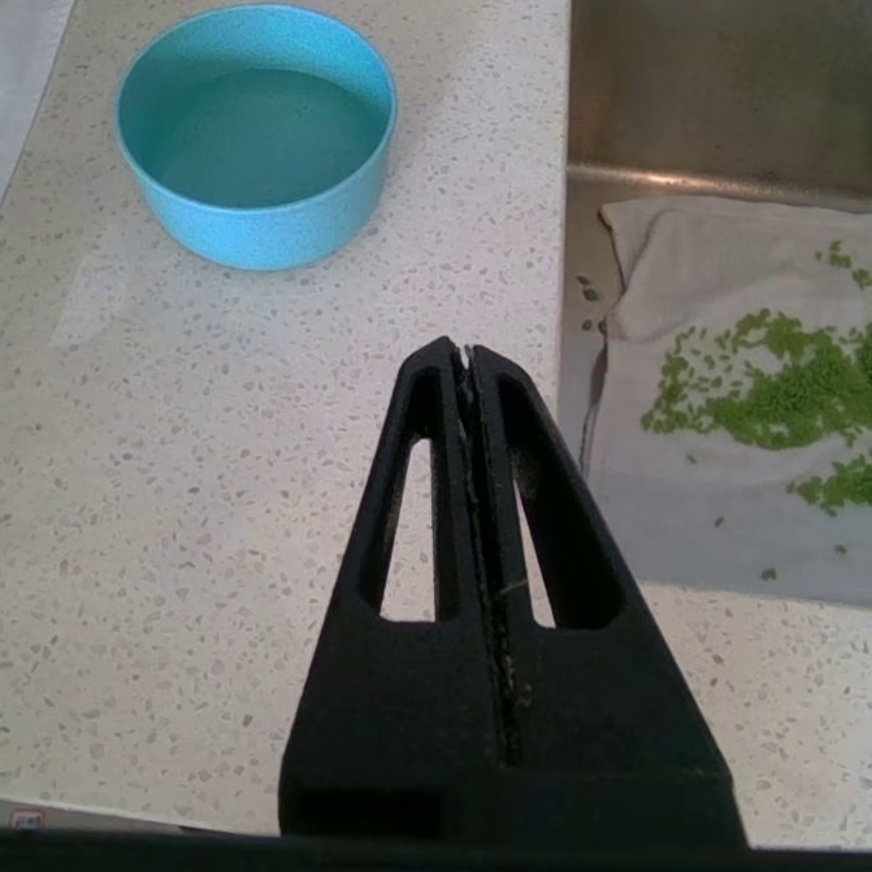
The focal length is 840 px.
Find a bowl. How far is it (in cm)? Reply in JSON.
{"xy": [256, 103], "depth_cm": 36.0}
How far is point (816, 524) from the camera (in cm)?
47.9
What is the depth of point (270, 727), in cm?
26.1
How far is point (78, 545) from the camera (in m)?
0.286
